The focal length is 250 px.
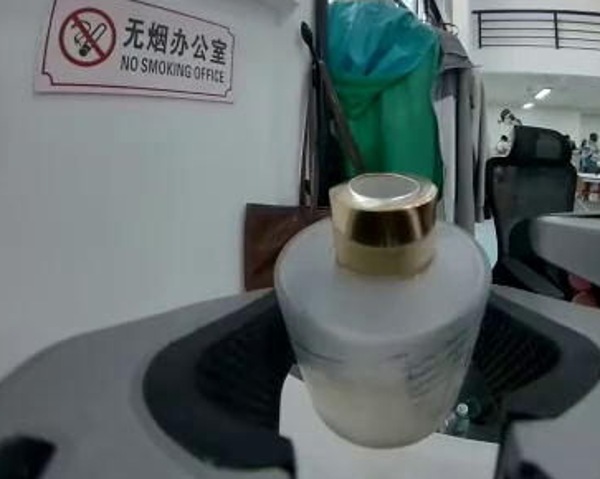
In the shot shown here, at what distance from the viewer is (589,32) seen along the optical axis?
1.348 metres

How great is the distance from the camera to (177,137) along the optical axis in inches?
12.16

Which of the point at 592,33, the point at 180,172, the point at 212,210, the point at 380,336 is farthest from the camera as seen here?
the point at 592,33

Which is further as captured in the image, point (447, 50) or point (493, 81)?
point (493, 81)

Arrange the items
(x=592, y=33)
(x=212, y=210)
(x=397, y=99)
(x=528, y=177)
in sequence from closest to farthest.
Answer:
(x=212, y=210) < (x=397, y=99) < (x=528, y=177) < (x=592, y=33)

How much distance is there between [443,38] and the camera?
36.8 centimetres

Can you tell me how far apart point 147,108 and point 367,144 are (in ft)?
1.411

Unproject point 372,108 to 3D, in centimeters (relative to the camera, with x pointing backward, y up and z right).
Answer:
(-48.2, 28.8, 15.1)

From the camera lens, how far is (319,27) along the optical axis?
0.354m

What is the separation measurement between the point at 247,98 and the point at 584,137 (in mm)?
6925

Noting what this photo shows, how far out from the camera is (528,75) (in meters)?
2.571

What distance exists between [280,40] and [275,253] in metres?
0.359

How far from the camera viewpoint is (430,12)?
5.347 ft

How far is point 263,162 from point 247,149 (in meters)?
0.038

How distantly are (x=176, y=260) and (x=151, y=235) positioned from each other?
50mm

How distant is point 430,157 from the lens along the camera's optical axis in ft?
1.497

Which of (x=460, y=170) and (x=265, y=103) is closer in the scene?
(x=265, y=103)

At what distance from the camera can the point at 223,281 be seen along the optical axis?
0.422 m

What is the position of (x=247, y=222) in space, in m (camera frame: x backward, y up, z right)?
(-0.418, 0.026, -0.085)

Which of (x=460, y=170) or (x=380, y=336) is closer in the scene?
(x=380, y=336)

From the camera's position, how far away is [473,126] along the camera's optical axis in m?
0.694

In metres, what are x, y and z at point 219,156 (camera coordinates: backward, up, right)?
(-0.360, 0.115, -0.122)

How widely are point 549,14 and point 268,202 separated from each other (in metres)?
5.948
